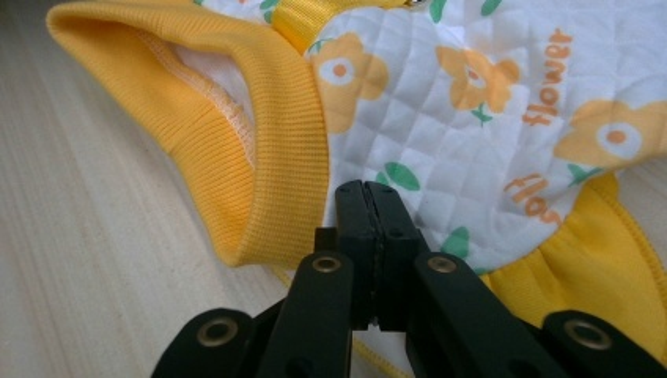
which farther pixel [76, 112] or pixel [216, 200]: Pixel [76, 112]
pixel [368, 359] z distance from camera: 89 mm
pixel [180, 95] distance from lens: 114 mm
pixel [545, 197] distance to camera: 94 mm
pixel [348, 158] distance from lens: 97 mm
pixel [313, 137] distance to camera: 95 mm
dist pixel [545, 197] to pixel [313, 137]: 66 mm
true distance pixel [180, 95] to pixel [348, 158]: 62 mm
